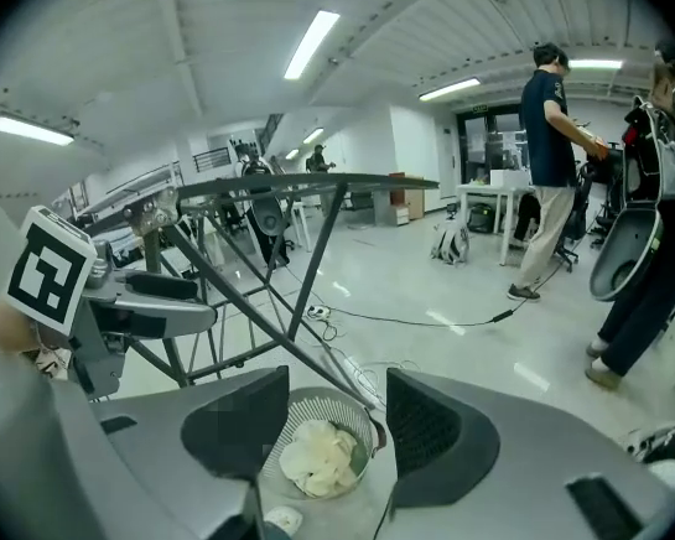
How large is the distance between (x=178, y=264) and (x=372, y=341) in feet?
6.600

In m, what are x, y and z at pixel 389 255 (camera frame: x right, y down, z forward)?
(0.632, -0.176, 2.225)

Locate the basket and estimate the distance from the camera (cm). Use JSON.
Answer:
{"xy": [359, 415], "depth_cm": 46.2}

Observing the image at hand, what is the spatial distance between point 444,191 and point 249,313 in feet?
17.546

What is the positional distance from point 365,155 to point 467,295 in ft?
12.945

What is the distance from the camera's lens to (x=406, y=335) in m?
1.037

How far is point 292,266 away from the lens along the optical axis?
2408mm

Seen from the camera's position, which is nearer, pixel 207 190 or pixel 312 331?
pixel 207 190

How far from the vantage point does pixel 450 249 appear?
168.2cm

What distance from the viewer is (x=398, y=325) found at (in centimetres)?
112.9

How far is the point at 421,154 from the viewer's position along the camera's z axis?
3591mm

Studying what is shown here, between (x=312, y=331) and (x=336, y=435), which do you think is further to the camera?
(x=312, y=331)

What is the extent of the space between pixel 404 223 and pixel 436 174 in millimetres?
1790

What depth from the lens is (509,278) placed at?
1.322 m

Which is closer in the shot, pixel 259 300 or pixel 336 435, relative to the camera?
pixel 336 435

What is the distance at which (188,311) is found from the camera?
0.452 ft

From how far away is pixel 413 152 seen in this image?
346.9cm

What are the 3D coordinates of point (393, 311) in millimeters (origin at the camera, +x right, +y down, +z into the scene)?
(391, 289, 1259)
